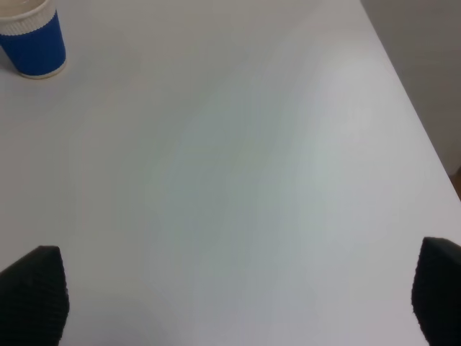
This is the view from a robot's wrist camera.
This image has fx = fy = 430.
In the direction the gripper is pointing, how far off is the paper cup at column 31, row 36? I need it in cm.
38.2 cm

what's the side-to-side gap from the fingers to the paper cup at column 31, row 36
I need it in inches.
8.3 in to the left

